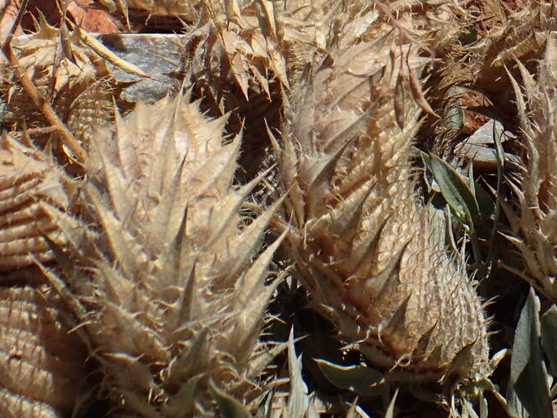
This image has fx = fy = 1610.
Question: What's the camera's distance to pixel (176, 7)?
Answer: I'd say 39.3 cm.

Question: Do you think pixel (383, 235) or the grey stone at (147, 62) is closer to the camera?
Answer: Pixel (383, 235) is nearer the lens.

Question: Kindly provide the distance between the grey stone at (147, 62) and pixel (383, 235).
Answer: Roughly 10.1 cm in a straight line.

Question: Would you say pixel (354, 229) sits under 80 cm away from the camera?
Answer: yes

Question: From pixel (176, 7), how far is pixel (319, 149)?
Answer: I'd say 10.5 cm.

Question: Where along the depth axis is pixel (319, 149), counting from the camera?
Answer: About 30.6 cm.

